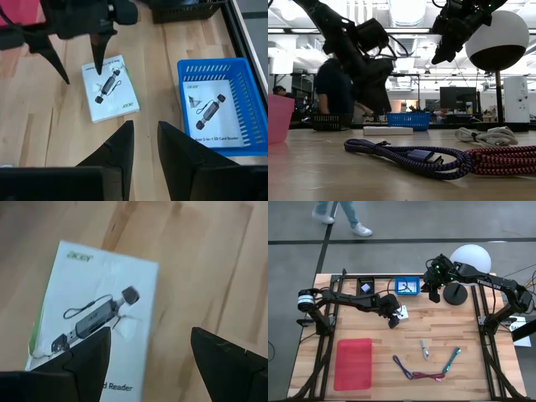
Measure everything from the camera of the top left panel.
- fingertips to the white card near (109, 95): 220 mm
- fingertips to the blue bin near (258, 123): 232 mm
